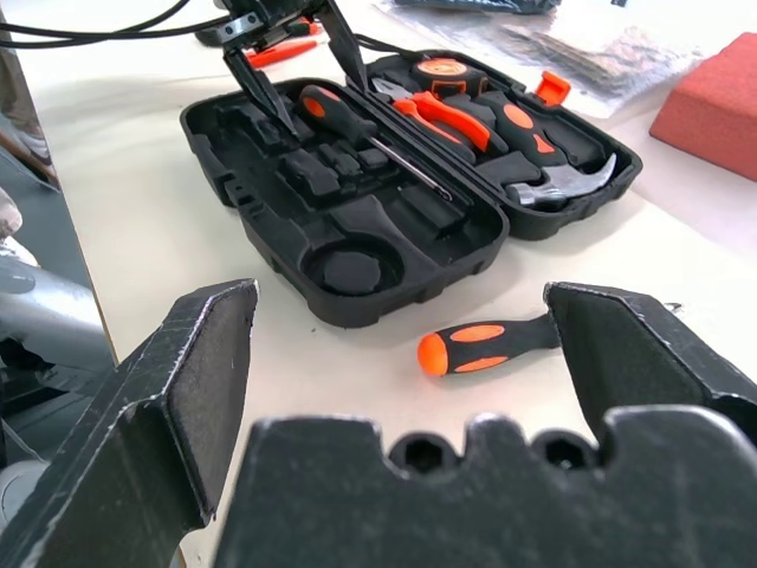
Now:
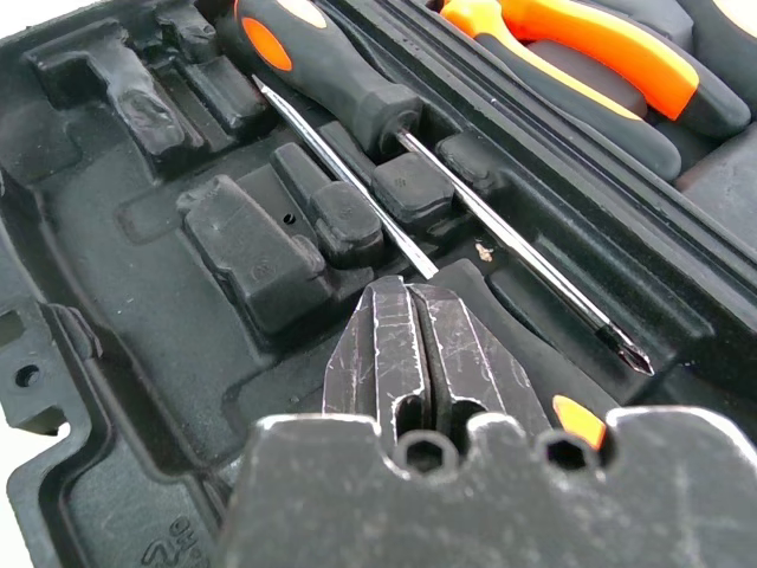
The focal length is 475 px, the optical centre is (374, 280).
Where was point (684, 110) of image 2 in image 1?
[486, 146]
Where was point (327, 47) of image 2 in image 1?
[342, 112]
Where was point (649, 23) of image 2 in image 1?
[478, 116]
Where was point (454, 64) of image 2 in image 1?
[394, 122]
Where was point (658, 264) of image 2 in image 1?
[458, 183]
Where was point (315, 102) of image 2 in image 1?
[334, 131]
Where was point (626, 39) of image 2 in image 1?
[466, 120]
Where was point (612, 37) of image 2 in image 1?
[461, 119]
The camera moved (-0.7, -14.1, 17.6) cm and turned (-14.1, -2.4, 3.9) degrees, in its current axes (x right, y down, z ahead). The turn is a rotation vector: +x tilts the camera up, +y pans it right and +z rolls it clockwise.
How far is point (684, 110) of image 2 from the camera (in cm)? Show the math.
Match in image 1: (486, 146)
Lens distortion: small
Corrected for the turn = (486, 146) rotated by (14.1, 2.4, -3.9) degrees = (506, -4)
Disparity in x = 506 - 684 = -178 px
Pixels from centre = 506 - 374 = 132 px
Depth = (focal length × move right - pixels from centre × move ahead) / disparity = (475 × (-0.7) - 132 × 17.6) / (-178) = (-332.5 - 2323.2) / (-178) = -2655.7 / (-178) = 14.9 cm
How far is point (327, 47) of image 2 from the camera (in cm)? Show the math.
Match in image 1: (342, 112)
Lens distortion: small
Corrected for the turn = (342, 112) rotated by (14.1, 2.4, -3.9) degrees = (342, -32)
Disparity in y = -32 - 47 = -79 px
Pixels from centre = -32 - 280 = -312 px
Depth = (focal length × move down - pixels from centre × move ahead) / disparity = (475 × (-14.1) - (-312) × 17.6) / (-79) = (-6697.5 - (-5491.2)) / (-79) = -1206.3 / (-79) = 15.3 cm
